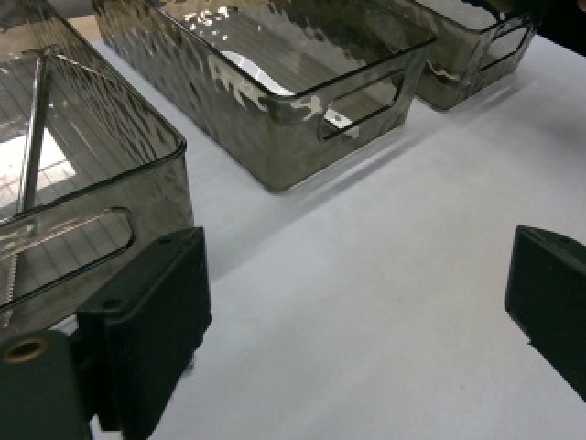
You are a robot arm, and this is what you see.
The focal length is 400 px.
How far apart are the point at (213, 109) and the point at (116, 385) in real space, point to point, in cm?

roughly 23.6 centimeters

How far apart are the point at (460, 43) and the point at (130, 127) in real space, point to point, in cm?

roughly 25.5 centimeters

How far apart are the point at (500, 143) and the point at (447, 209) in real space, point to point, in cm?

roughly 10.8 centimeters

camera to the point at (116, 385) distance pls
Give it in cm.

roughly 6.7 centimeters

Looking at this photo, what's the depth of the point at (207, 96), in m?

roughly 0.275 meters

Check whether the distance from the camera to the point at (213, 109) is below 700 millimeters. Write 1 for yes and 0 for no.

1

